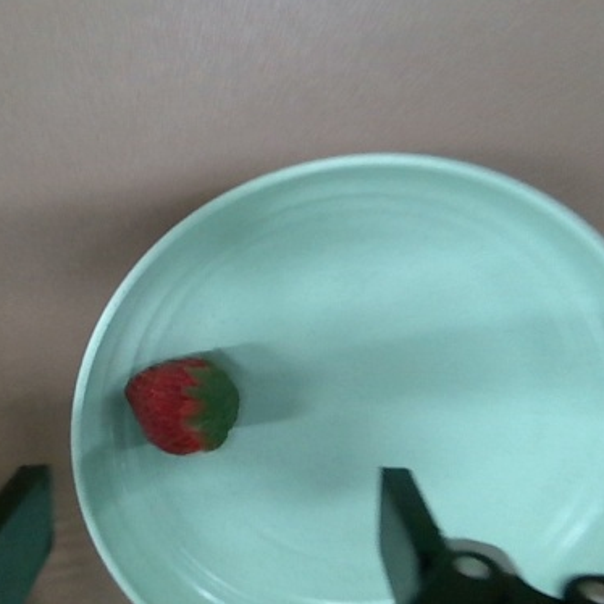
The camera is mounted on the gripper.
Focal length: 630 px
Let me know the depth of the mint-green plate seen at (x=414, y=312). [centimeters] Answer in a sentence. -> From the lens, the mint-green plate seen at (x=414, y=312) is about 21.7cm away.
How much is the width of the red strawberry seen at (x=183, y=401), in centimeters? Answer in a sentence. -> A grasp on the red strawberry seen at (x=183, y=401) requires a jaw opening of about 3.2cm.
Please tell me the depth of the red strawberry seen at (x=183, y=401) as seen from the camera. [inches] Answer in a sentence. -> In this image, the depth of the red strawberry seen at (x=183, y=401) is roughly 7.8in.
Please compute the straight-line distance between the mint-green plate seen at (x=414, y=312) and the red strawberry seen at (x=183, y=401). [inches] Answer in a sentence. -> The mint-green plate seen at (x=414, y=312) and the red strawberry seen at (x=183, y=401) are 3.3in apart.
